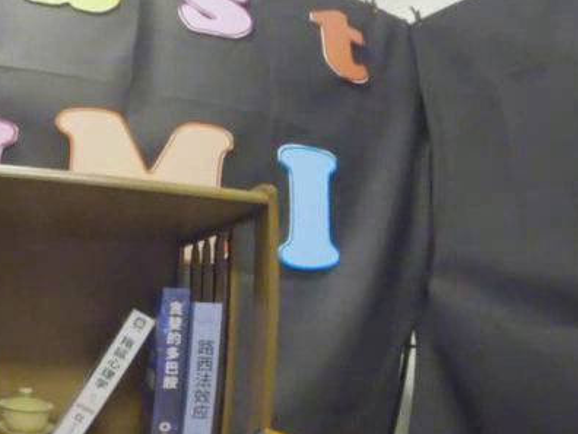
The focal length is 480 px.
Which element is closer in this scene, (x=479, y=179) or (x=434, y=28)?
(x=479, y=179)

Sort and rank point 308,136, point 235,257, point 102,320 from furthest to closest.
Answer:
point 308,136, point 102,320, point 235,257

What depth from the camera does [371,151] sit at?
1217 mm

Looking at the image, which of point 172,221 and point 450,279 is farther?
point 450,279

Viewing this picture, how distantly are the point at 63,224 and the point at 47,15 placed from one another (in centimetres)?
57.0

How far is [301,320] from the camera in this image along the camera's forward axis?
97.3cm

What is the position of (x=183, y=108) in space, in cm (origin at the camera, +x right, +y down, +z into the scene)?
(-20.1, -25.1, 92.2)

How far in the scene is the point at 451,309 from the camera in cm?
115.8

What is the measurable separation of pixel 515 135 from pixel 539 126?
0.252 ft

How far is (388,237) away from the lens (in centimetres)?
115.2

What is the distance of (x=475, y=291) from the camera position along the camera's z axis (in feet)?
3.701

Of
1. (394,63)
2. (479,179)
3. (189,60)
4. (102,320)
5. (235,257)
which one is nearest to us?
(235,257)

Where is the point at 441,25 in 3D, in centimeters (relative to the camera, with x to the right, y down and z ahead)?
(54.6, -70.7, 140.6)

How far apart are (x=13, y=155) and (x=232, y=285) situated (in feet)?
1.570

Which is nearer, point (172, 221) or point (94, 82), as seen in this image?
point (172, 221)

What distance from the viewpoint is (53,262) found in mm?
697

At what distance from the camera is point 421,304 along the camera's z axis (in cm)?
122.9

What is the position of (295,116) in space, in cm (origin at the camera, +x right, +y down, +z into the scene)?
(2.4, -26.4, 108.7)

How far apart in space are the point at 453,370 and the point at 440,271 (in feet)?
0.965

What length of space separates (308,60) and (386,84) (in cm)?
28.2

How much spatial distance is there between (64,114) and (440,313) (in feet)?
3.347

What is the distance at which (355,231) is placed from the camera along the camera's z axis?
1.115 meters

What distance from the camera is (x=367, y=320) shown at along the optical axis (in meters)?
1.077
